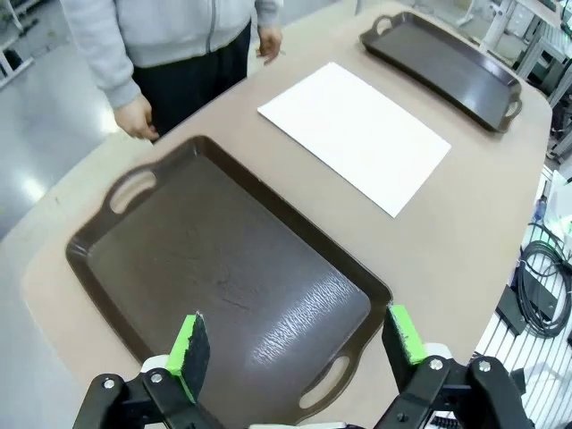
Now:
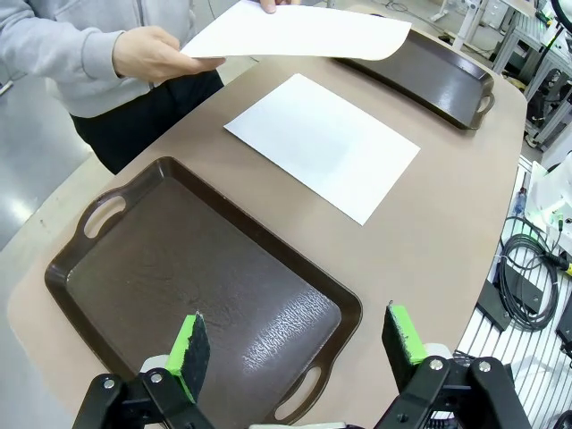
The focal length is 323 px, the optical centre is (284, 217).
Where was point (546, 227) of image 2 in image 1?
[564, 236]
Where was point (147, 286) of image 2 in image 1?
[174, 265]
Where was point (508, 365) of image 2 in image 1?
[521, 369]
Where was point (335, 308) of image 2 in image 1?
[365, 298]
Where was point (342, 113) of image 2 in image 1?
[376, 106]
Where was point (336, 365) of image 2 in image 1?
[364, 354]
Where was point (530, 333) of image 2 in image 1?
[543, 340]
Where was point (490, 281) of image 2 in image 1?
[508, 284]
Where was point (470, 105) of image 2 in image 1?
[498, 108]
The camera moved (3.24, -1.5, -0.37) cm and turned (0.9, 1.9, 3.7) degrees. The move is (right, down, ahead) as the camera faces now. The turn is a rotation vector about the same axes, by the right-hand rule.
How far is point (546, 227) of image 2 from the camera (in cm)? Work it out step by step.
In image 1: (564, 236)
Lens distortion: too large to triangulate
Depth by eye ≈ 65.1 cm
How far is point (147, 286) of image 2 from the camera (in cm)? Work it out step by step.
In image 1: (174, 265)
Lens distortion: too large to triangulate
Depth by eye ≈ 41.6 cm
